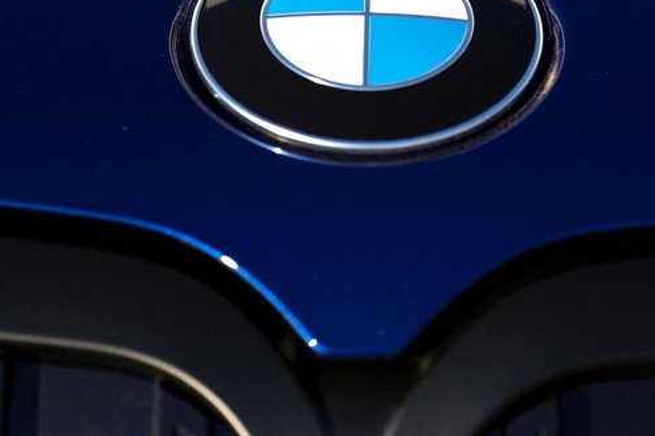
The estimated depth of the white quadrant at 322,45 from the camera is 55.6 centimeters.
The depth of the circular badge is 55.6 centimeters.
